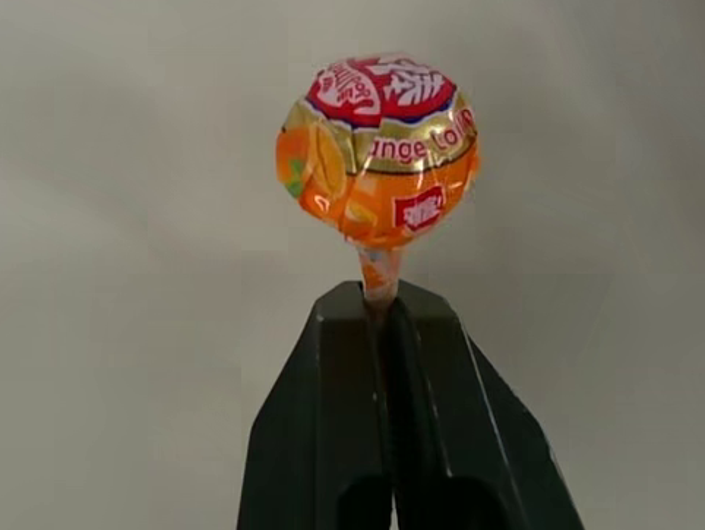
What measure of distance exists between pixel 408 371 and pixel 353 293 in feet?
0.058

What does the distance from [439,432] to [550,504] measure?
13mm

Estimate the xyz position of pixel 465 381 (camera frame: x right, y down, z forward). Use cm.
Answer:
(1.3, 1.4, 6.9)

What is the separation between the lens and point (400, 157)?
76 millimetres

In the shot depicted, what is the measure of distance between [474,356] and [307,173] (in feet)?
0.109

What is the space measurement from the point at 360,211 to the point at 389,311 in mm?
17

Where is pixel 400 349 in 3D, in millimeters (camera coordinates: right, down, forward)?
(6, 11, 78)

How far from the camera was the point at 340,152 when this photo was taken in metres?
0.077

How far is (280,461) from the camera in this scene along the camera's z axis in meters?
0.061

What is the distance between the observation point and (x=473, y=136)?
0.269 feet

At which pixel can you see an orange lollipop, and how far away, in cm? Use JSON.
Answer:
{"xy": [376, 151], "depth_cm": 7.6}

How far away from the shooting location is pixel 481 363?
0.241 feet

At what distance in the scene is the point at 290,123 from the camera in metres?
0.083

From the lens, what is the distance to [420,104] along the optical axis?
78mm

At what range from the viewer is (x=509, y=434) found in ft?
0.210
